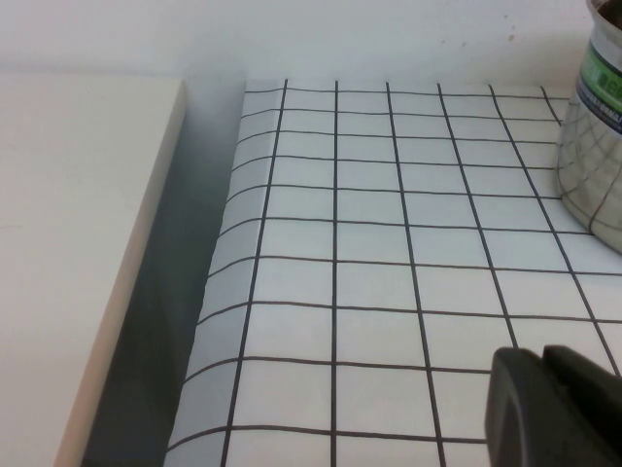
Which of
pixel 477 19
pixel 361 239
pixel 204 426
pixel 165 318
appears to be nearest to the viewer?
pixel 204 426

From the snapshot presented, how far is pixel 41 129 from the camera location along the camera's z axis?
1.646 feet

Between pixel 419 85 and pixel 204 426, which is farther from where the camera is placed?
pixel 419 85

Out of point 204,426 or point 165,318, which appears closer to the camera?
point 204,426

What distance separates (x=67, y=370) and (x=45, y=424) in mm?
33

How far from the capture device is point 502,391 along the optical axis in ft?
0.34

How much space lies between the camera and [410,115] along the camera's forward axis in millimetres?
521

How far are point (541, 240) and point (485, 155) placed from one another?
0.349ft

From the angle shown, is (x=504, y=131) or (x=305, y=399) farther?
(x=504, y=131)

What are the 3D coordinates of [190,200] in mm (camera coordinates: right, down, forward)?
(-134, -46, 668)

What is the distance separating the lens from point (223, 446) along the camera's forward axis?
10.90 inches

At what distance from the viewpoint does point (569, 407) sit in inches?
3.41

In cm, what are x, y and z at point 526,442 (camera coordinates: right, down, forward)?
(3.0, 2.7, 8.0)

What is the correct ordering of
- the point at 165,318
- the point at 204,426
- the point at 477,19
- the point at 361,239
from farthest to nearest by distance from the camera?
the point at 165,318 > the point at 477,19 > the point at 361,239 > the point at 204,426

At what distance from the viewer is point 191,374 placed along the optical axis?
322mm

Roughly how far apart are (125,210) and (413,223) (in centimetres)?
20.4

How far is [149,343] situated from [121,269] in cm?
41.9

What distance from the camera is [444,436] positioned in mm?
279

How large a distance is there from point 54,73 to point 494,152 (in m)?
0.43

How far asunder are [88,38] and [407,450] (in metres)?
0.48

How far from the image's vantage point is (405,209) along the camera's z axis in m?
0.41

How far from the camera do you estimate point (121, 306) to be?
14.87 inches

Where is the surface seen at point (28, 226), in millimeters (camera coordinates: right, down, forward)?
(-191, -10, 405)
